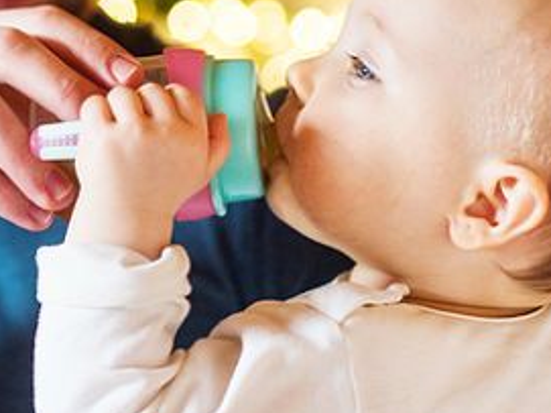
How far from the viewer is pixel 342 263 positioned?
111 centimetres

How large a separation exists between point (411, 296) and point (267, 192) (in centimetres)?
11

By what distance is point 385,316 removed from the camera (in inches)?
32.3

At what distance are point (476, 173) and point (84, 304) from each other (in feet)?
0.82

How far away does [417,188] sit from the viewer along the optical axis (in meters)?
0.83

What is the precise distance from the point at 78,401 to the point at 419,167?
0.25 meters

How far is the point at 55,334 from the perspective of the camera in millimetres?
745

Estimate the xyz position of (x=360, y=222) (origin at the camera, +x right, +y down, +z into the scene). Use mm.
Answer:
(52, 10, 854)

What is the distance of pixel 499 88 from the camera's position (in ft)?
2.69

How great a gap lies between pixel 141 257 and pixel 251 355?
87 millimetres

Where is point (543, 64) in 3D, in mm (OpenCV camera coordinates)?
(154, -82, 815)

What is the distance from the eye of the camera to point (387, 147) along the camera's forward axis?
0.83 m

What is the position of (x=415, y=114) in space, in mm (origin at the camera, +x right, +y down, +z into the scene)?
(83, -54, 831)

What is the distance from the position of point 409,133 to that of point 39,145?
0.22m

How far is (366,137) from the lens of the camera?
2.74ft

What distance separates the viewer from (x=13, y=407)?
1.06m

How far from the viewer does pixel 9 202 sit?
0.82 m

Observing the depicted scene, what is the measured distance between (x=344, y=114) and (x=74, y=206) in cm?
17
